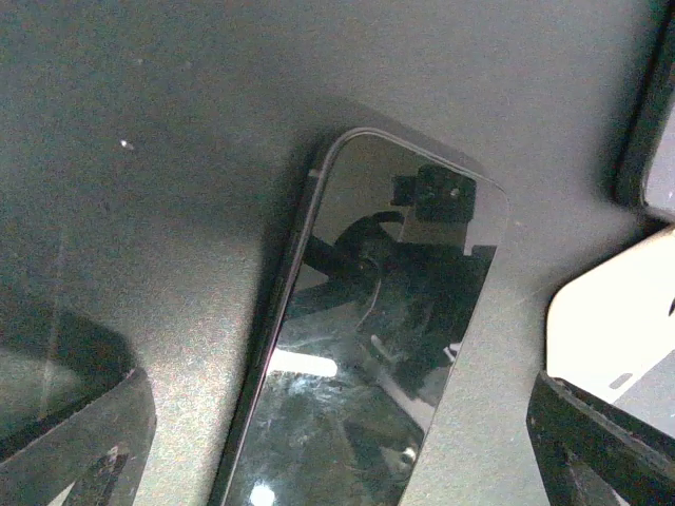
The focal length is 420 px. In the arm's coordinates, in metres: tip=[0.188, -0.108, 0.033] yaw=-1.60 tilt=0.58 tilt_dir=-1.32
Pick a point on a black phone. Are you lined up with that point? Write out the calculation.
Black phone: pixel (399, 229)
Where the gripper would land: (303, 361)
Gap right in the picture ≈ 0.029 m
Gap up in the picture ≈ 0.033 m
Picture right, in the arm's axes = (cos(yaw), sin(yaw)) = (cos(-1.60), sin(-1.60)) = (-0.029, -1.000)
Picture up, in the arm's axes = (-sin(yaw), cos(yaw)) = (1.000, -0.029)
Move = gap right · picture right + gap up · picture up = 0.029 · (-0.029, -1.000) + 0.033 · (1.000, -0.029) = (0.032, -0.030) m
Target = tip + move = (0.188, -0.108) + (0.032, -0.030) = (0.220, -0.138) m
Distance to move = √(0.032² + (-0.030)²) = 0.044 m
Lined up (within 0.02 m)? 0.044 ≥ 0.02, so no
